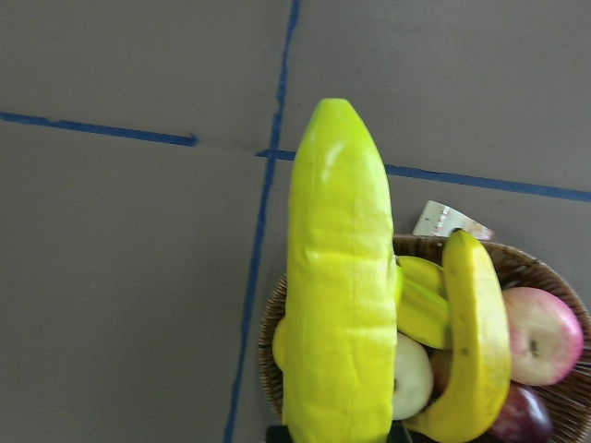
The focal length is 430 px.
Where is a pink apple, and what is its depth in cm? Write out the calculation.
Pixel: (545, 328)
Opposite edges: (540, 290), (550, 383)
Size in the image = √((550 - 540)² + (383 - 290)²) = 94 px
True size ≈ 7.4 cm
Distance from the camera = focal length × true size / size in the image = 430 × 7.4 / 94 = 33.9 cm
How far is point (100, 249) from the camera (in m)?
0.50
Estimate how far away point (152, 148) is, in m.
0.49
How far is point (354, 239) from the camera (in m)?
0.13
